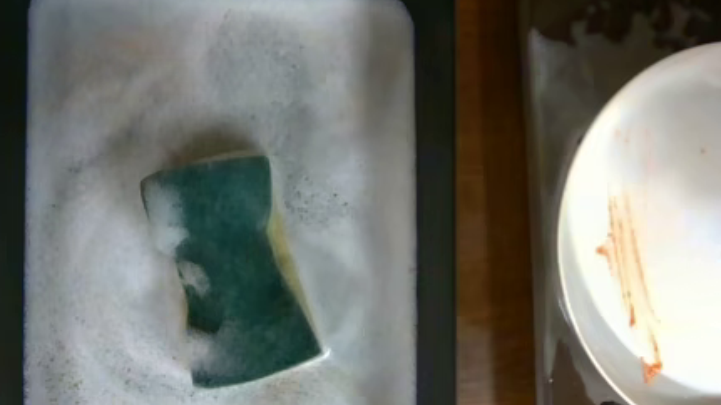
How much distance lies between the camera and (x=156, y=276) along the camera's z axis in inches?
9.37

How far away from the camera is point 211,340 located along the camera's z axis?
21.1 centimetres

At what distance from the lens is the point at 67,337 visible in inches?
9.11

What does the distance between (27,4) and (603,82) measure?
268mm

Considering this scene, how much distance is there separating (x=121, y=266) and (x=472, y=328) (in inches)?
6.43

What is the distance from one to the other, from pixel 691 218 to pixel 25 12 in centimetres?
32.6

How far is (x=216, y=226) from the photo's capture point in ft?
0.69

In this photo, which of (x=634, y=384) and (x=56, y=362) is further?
(x=634, y=384)

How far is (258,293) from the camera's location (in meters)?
0.21

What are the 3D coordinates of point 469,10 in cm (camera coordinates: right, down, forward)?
(5.2, -9.2, 26.9)

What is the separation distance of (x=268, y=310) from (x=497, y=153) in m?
0.13

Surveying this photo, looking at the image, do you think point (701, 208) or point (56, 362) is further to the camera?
point (701, 208)

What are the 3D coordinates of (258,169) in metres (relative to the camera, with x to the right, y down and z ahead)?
(-0.040, -0.013, 0.216)

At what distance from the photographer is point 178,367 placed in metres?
0.24

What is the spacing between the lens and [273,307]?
0.702ft

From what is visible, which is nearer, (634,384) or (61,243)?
(61,243)

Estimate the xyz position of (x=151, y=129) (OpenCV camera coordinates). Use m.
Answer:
(-0.093, -0.032, 0.244)

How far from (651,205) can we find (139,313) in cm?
24.8

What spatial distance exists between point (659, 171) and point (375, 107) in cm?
14.5

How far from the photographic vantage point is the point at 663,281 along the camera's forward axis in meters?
0.27

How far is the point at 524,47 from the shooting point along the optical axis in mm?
267
